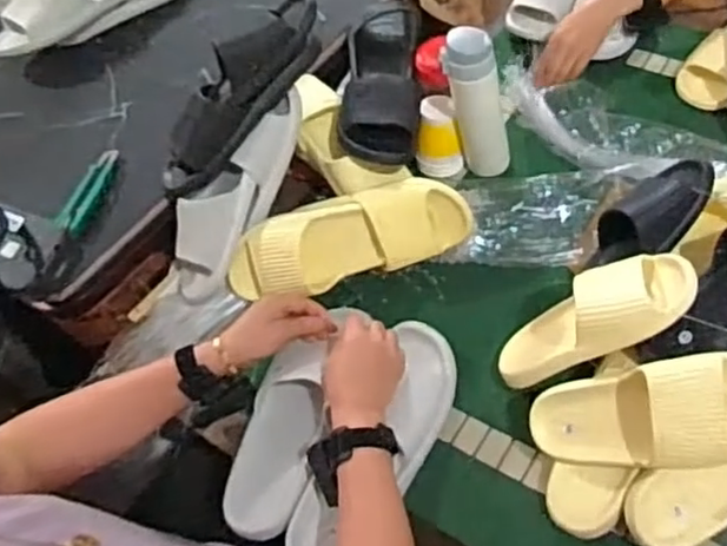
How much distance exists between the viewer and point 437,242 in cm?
94.7

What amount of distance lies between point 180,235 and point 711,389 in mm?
659

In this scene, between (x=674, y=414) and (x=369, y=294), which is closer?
(x=674, y=414)

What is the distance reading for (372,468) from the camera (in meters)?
0.755

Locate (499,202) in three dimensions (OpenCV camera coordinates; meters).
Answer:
(0.184, -0.095, 1.007)

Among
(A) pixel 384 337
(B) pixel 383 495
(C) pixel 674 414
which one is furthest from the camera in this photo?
(A) pixel 384 337

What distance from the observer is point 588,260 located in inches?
35.59

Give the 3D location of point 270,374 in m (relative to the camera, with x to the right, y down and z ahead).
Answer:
(-0.098, 0.113, 0.909)

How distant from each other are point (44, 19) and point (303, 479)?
771 millimetres

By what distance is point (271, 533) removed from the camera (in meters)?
0.843

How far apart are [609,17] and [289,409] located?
661 millimetres

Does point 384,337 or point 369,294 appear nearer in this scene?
point 384,337

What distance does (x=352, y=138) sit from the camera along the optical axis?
96.2 centimetres

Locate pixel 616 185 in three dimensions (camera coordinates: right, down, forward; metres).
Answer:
(0.323, -0.111, 0.923)

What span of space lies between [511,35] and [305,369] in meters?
0.639

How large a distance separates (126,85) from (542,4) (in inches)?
24.34

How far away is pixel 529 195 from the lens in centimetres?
97.3

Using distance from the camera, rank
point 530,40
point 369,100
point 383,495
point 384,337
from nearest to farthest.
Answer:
point 383,495
point 384,337
point 369,100
point 530,40

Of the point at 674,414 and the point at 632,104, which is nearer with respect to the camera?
the point at 674,414

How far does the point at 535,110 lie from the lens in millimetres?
1054

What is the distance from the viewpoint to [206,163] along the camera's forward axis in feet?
3.239

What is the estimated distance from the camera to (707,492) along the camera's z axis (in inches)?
27.46

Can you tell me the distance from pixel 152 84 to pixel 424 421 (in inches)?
24.92
